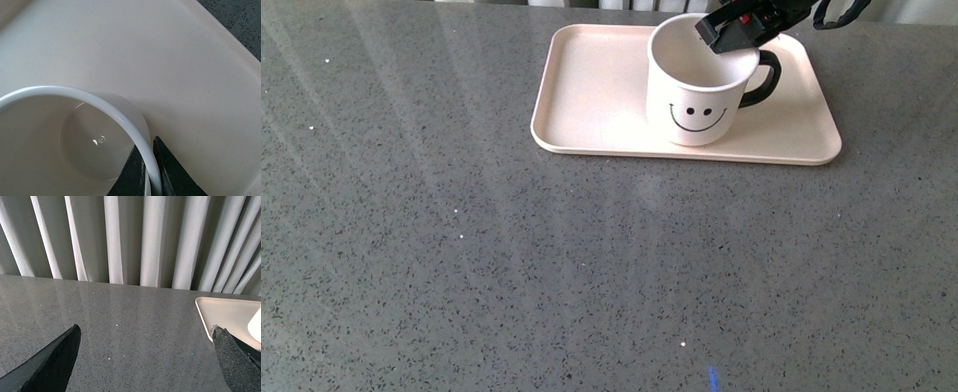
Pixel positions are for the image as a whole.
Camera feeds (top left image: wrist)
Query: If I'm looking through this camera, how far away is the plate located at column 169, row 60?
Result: 179 mm
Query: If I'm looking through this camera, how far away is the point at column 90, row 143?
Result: 163 mm
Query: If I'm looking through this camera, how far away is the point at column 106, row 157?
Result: 163 mm
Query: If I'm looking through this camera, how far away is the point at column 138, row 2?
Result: 183 mm
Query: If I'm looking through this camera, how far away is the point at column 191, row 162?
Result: 171 mm
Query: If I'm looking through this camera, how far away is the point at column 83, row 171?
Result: 159 mm
